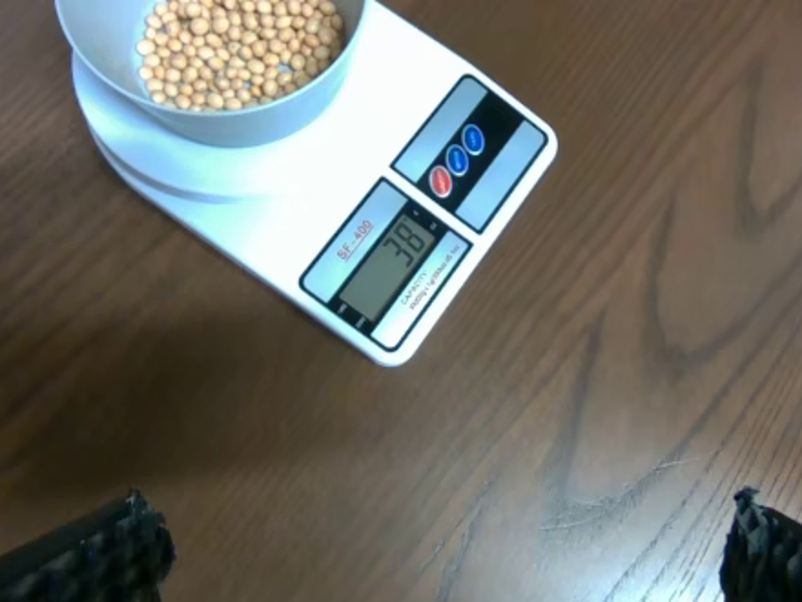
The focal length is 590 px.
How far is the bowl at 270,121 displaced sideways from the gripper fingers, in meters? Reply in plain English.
To line the gripper up with the bowl at 270,121, it needs to move 0.07m to the left.
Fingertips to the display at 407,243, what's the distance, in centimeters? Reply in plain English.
From the fingertips, the distance to the display at 407,243 comes to 20cm.
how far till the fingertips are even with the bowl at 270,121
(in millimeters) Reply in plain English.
The fingertips would draw level with the bowl at 270,121 after a forward move of 176mm.
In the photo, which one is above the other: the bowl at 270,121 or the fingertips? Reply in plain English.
In the photo, the bowl at 270,121 is above the fingertips.
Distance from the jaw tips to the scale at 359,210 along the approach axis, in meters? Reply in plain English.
Measured along the approach axis, the fingertips are short of the scale at 359,210 by 0.21m.
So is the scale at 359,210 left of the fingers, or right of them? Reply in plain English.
Aligning the TCP with the scale at 359,210 requires a shift to the left.
